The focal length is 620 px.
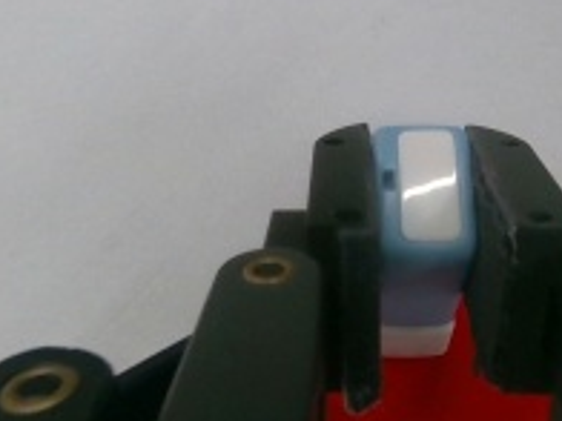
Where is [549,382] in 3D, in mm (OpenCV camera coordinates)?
(39, 25, 85)

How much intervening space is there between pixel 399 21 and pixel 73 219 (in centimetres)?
10.6

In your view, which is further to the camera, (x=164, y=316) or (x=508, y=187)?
(x=164, y=316)

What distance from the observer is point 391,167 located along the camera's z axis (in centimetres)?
10.3

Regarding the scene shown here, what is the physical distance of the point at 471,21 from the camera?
181 millimetres

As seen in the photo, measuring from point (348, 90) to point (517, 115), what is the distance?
0.05m

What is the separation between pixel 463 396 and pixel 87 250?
97 mm

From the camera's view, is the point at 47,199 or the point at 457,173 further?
the point at 47,199

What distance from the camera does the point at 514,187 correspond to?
88 mm

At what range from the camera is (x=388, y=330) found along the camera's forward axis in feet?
0.37

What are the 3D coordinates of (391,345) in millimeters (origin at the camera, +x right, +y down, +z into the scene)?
(22, 27, 122)

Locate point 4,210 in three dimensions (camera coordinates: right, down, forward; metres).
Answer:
(-0.069, 0.000, 0.169)

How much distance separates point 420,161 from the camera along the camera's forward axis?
0.337ft

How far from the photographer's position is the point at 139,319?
0.15 m

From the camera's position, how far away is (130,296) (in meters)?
0.15

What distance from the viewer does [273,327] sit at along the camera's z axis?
0.07 metres

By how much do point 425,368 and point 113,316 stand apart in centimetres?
7.4

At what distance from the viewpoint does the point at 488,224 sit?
90 millimetres

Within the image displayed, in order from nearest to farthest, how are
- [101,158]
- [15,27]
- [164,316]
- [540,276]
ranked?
1. [540,276]
2. [164,316]
3. [101,158]
4. [15,27]

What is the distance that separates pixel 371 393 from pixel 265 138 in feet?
0.31

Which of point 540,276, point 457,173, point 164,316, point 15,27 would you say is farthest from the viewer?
point 15,27

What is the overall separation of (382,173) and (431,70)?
0.273 feet
